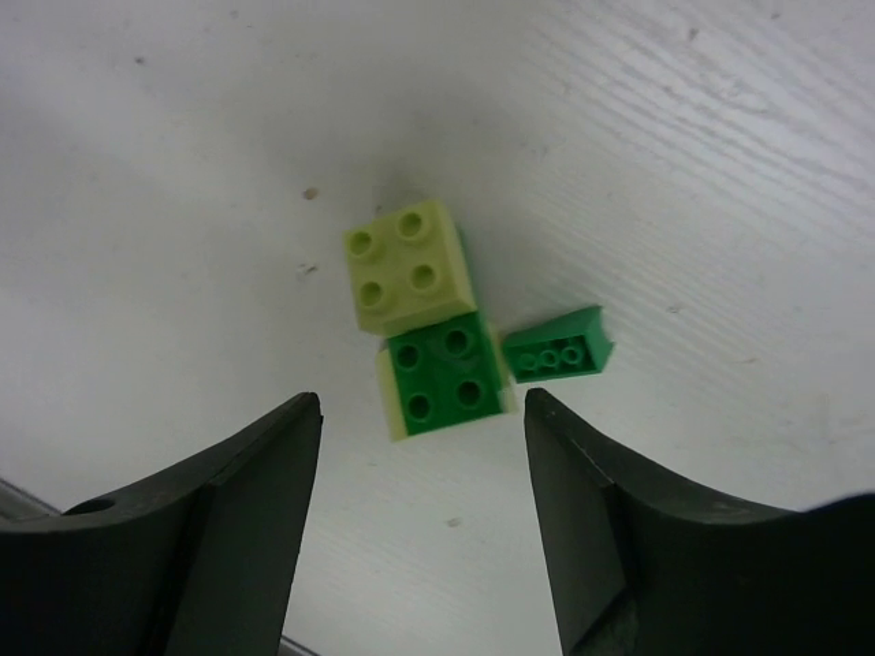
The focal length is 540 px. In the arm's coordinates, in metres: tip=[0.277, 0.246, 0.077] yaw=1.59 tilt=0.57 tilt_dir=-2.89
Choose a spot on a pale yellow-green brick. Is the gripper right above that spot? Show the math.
Pale yellow-green brick: at (405, 258)
Where the gripper would land: (431, 379)
Offset right in the picture ≈ -0.007 m
Offset up in the picture ≈ 0.036 m
Picture right, in the arm's axes = (cos(yaw), sin(yaw)) = (cos(1.59), sin(1.59)) = (-0.019, 1.000)
Picture up, in the arm's axes = (-sin(yaw), cos(yaw)) = (-1.000, -0.019)
Move = offset right · picture right + offset up · picture up = -0.007 · (-0.019, 1.000) + 0.036 · (-1.000, -0.019) = (-0.036, -0.008) m
Goal = tip + move = (0.277, 0.246) + (-0.036, -0.008) = (0.241, 0.238) m
Distance to move = √((-0.036)² + (-0.008)²) = 0.037 m
Lined up (within 0.02 m)? 0.037 ≥ 0.02, so no
